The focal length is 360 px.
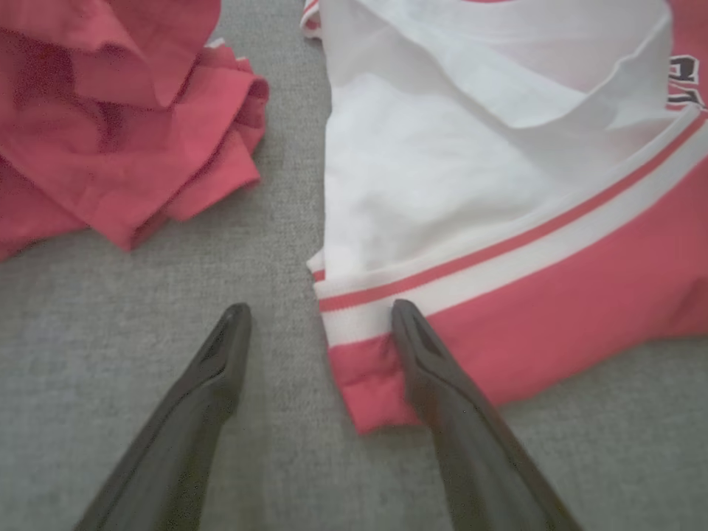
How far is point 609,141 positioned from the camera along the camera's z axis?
126mm

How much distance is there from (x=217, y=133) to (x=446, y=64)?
0.08m

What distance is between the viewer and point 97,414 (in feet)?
0.27

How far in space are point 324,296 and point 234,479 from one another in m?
0.05

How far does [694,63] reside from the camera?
20.1 centimetres

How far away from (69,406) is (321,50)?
0.546ft

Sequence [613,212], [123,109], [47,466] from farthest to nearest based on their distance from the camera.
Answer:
[613,212] → [123,109] → [47,466]

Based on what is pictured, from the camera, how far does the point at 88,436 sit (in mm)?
78

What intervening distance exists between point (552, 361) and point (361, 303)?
5.3 cm

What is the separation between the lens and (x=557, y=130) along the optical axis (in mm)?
123

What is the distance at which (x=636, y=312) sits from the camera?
107mm

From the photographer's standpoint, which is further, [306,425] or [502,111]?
[502,111]

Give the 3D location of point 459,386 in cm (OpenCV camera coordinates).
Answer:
(2.2, 2.5, 7.5)

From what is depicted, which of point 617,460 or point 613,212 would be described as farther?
point 613,212

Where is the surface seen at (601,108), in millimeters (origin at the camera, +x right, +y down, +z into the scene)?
(81, -51, 125)

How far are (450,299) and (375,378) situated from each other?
32 mm

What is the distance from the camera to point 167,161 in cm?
9.6

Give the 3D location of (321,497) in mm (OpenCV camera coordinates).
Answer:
(-8, 55, 82)

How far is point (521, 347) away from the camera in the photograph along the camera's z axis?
0.10 metres

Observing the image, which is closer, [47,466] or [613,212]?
[47,466]

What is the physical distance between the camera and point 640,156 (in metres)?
0.12

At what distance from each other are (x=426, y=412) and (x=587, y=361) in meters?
0.05

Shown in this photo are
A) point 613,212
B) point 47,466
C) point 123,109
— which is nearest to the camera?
point 47,466
